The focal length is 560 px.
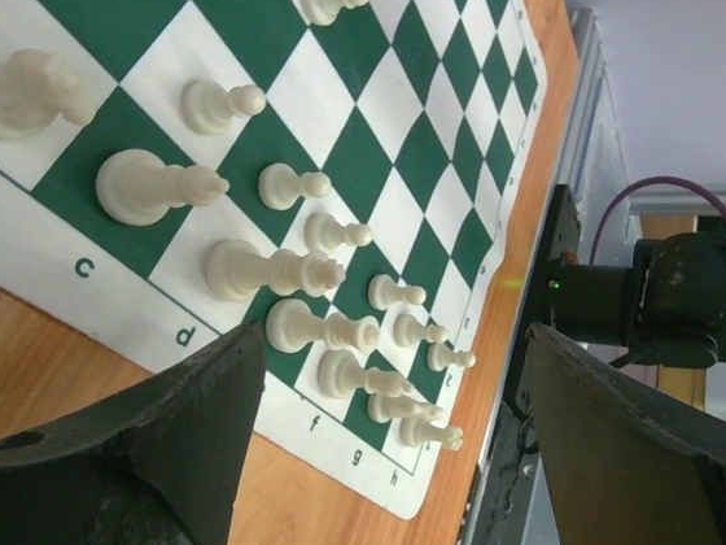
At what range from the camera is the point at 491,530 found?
1.267 ft

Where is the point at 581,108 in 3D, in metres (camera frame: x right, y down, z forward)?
(0.210, -0.158, 0.524)

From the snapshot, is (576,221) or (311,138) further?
(576,221)

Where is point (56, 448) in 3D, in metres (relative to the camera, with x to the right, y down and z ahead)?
(-0.038, 0.022, 0.071)

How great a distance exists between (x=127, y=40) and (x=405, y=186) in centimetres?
14.4

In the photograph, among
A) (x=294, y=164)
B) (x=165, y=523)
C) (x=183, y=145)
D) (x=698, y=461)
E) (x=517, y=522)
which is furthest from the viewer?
(x=517, y=522)

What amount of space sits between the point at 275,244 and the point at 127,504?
12.8cm

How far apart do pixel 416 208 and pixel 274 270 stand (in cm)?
12.8

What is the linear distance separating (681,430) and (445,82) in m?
0.249

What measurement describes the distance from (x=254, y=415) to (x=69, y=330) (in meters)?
0.050

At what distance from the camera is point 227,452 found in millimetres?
118

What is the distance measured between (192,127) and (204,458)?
10.1 centimetres

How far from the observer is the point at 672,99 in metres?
0.605

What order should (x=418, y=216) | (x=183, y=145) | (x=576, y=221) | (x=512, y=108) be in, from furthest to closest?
(x=576, y=221)
(x=512, y=108)
(x=418, y=216)
(x=183, y=145)

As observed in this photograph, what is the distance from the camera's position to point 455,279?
31.7 cm

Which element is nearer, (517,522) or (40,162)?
(40,162)

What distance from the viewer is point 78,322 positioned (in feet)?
0.467

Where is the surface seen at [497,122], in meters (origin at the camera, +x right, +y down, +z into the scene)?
(0.086, -0.096, 0.354)

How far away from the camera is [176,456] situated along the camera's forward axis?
0.299ft

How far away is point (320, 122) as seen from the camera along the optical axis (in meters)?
0.213

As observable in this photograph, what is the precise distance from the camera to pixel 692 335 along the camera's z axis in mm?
358

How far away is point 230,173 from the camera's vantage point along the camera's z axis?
0.587 ft

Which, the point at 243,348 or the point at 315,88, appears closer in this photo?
the point at 243,348
